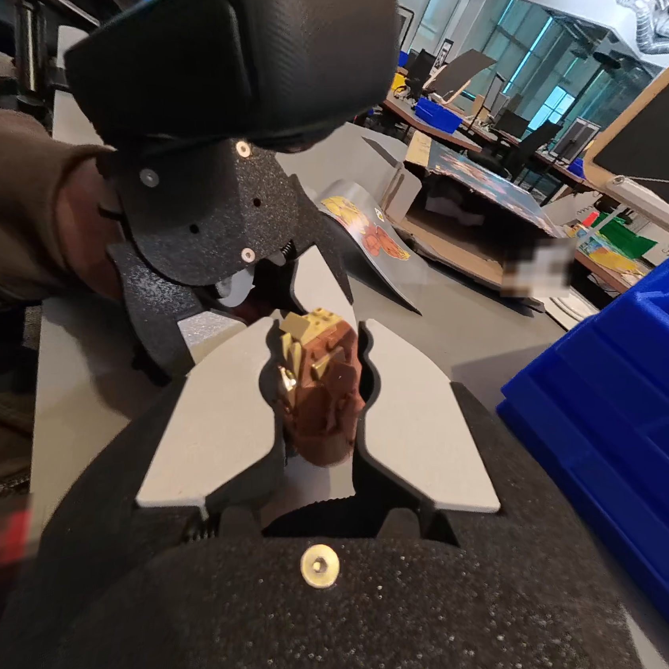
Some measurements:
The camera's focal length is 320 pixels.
<question>depth check: the spot at pixel <187, 388> beyond the spot at pixel <644, 575>?</question>
<answer>No.</answer>
<question>For this image, determine the depth of the spot at pixel <254, 491>.</question>
<answer>The spot at pixel <254, 491> sits about 2.7 in away.</answer>
<question>Can you tell how far the spot at pixel <488, 321> is from the camera?</question>
<answer>It's roughly 15.4 in from the lens.</answer>
<question>Which is farther out, the spot at pixel <226, 166> or the spot at pixel <461, 127>?</question>
<answer>The spot at pixel <461, 127> is more distant.</answer>
<question>If you stretched a string from the spot at pixel <254, 491> straight to the spot at pixel <488, 321>, how long would it be?</question>
<answer>~15.1 in</answer>
<question>How far is the spot at pixel <644, 575> from the spot at pixel <446, 295>?</question>
<answer>11.0 in</answer>
